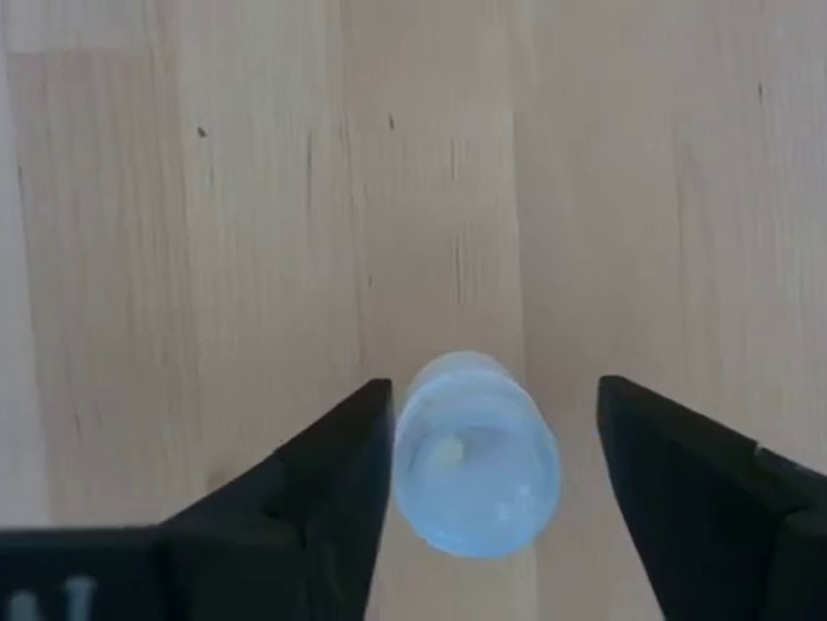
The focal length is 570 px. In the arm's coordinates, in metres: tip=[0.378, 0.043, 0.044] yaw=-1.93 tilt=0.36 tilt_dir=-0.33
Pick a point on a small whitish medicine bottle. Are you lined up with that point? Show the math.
Small whitish medicine bottle: pixel (476, 457)
Going straight down, the gripper lands at: (485, 378)
Gap right in the picture ≈ -0.004 m
Gap up in the picture ≈ -0.012 m
Picture right, in the arm's axes = (cos(yaw), sin(yaw)) = (cos(-1.93), sin(-1.93)) = (-0.352, -0.936)
Picture up, in the arm's axes = (-sin(yaw), cos(yaw)) = (0.936, -0.352)
Move = gap right * picture right + gap up * picture up = -0.004 * (-0.352, -0.936) + (-0.012) * (0.936, -0.352) = (-0.010, 0.008) m
Goal = tip + move = (0.378, 0.043) + (-0.010, 0.008) = (0.368, 0.051) m
Distance to move = sqrt((-0.010)^2 + 0.008^2) = 0.013 m
Lined up (within 0.02 m)? 0.013 < 0.02, so yes
